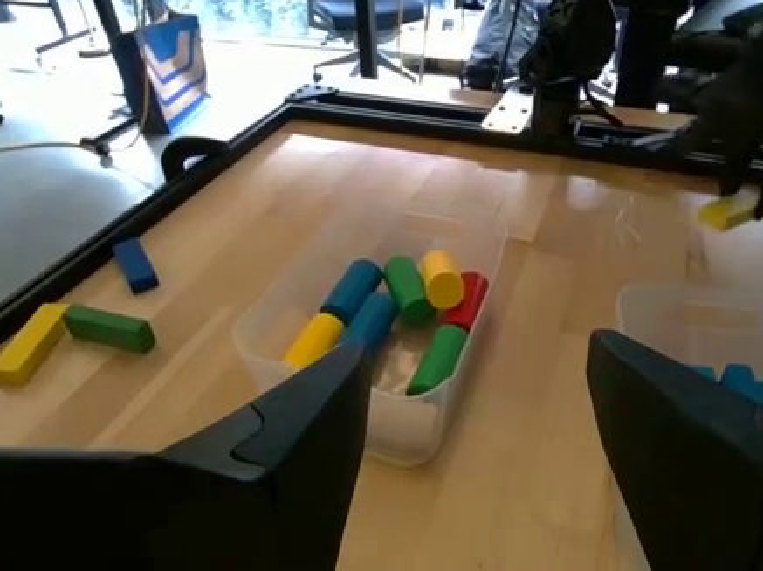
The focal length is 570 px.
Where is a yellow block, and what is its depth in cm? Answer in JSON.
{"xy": [23, 355], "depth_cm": 43.4}
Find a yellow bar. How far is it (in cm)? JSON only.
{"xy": [442, 276], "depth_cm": 42.8}
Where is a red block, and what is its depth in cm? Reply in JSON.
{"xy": [461, 316], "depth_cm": 42.7}
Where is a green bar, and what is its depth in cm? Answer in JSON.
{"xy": [442, 355], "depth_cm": 39.7}
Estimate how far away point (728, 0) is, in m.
0.951
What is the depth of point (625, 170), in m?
0.671
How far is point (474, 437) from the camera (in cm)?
38.3
